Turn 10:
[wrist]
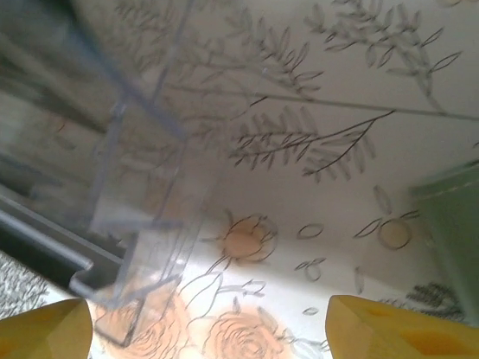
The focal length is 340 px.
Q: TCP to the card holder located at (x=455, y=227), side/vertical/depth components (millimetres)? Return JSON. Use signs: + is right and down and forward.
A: {"right_mm": 64, "down_mm": -24, "forward_mm": 4}
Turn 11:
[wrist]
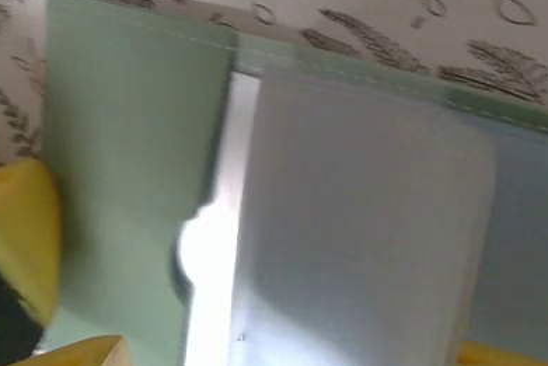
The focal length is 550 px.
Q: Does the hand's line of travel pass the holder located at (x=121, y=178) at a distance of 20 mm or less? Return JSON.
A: {"estimate": false}
